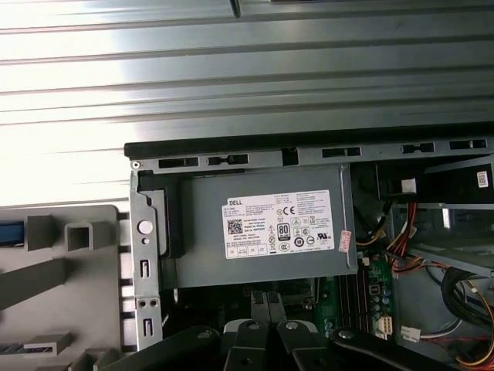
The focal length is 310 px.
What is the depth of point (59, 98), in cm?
37.4
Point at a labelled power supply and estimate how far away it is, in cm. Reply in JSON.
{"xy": [263, 229], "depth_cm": 21.6}
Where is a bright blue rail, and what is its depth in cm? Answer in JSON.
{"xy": [10, 232], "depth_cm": 30.8}
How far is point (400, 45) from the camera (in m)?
0.390
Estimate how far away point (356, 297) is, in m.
0.350
